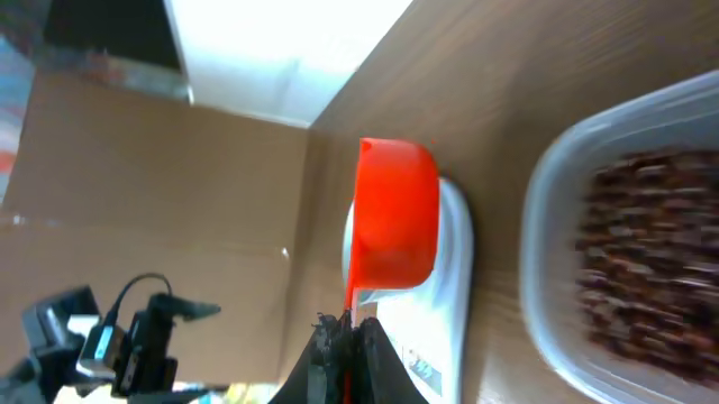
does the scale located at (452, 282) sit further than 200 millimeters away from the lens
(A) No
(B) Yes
(B)
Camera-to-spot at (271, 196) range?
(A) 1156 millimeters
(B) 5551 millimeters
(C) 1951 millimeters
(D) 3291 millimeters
(A)
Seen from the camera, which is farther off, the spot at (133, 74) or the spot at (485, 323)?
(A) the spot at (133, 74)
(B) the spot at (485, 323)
(A)
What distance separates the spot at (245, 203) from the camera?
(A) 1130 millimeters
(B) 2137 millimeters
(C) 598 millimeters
(A)
